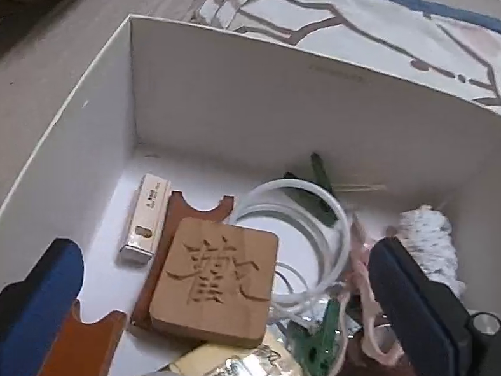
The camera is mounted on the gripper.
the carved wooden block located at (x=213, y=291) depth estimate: 20.2 cm
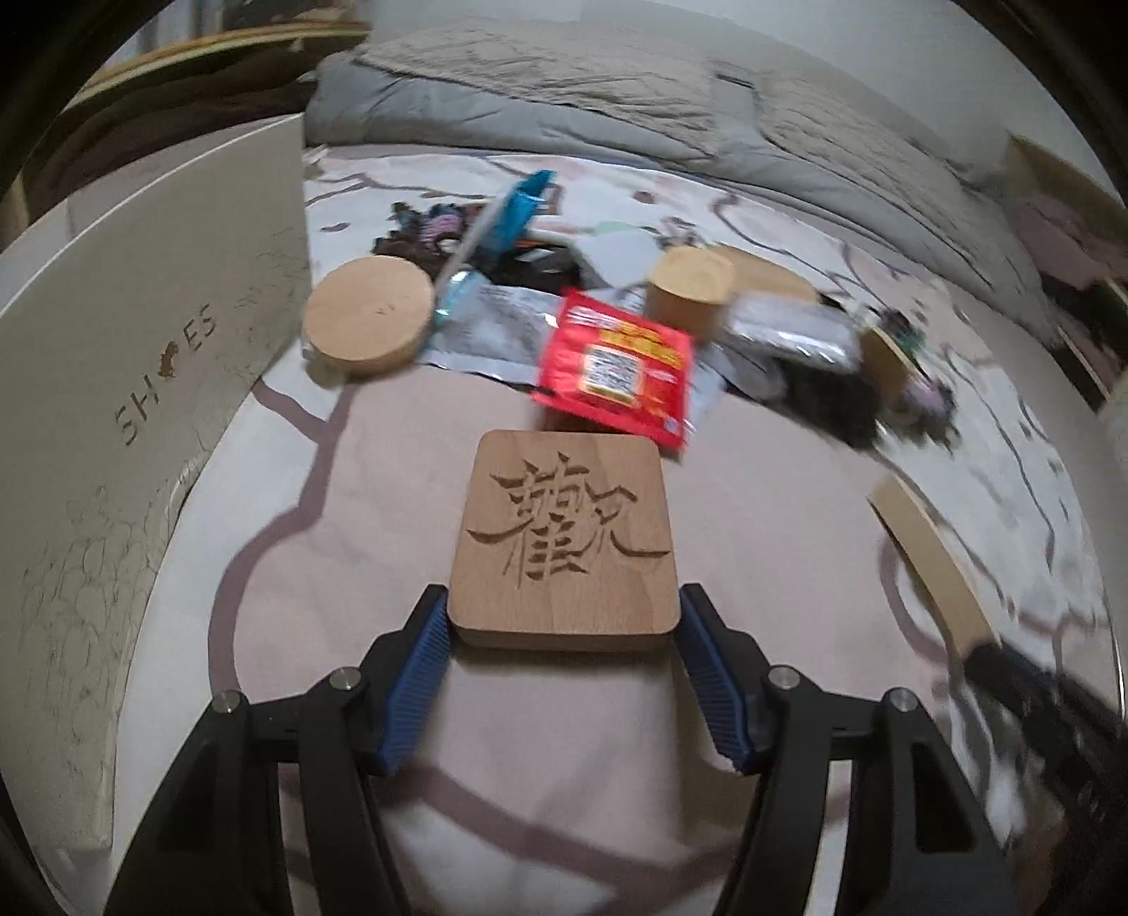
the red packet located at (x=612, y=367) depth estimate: 17.1 cm
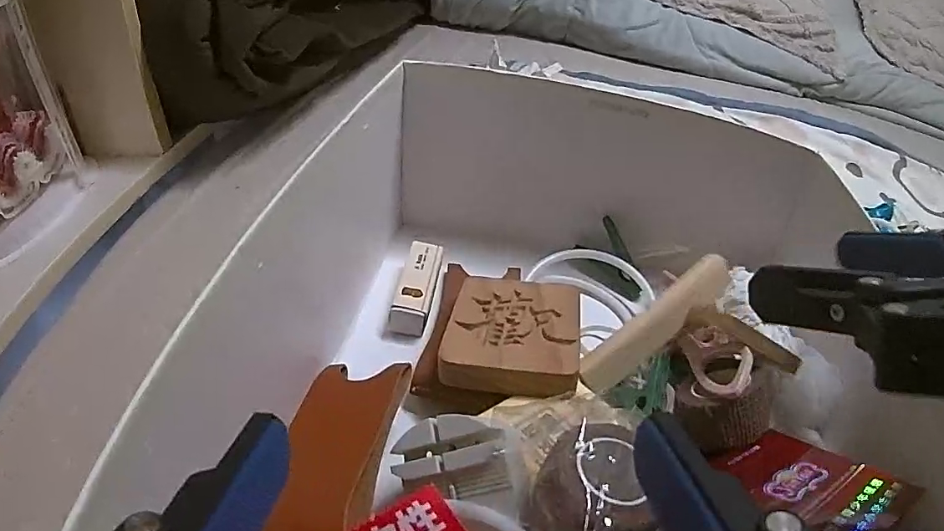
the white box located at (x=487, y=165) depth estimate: 30.5 cm
